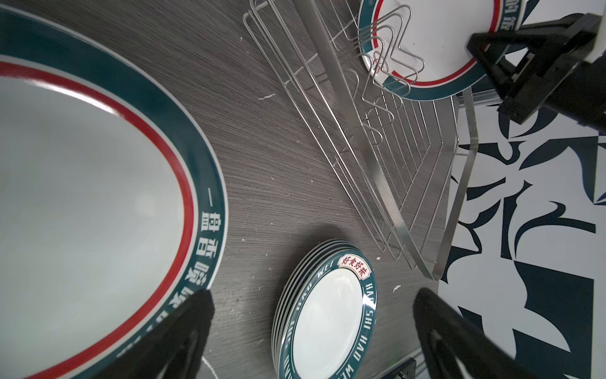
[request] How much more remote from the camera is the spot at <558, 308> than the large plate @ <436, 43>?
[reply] 229 millimeters.
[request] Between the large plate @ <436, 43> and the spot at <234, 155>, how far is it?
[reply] 299 millimeters.
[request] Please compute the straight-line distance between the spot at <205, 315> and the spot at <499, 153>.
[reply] 868 millimeters.
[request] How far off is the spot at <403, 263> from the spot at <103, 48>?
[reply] 547 millimeters.
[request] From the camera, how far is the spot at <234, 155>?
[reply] 217 millimeters.
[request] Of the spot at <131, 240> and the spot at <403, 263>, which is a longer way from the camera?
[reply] The spot at <403, 263>.
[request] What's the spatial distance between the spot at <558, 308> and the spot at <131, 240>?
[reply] 857 millimeters.
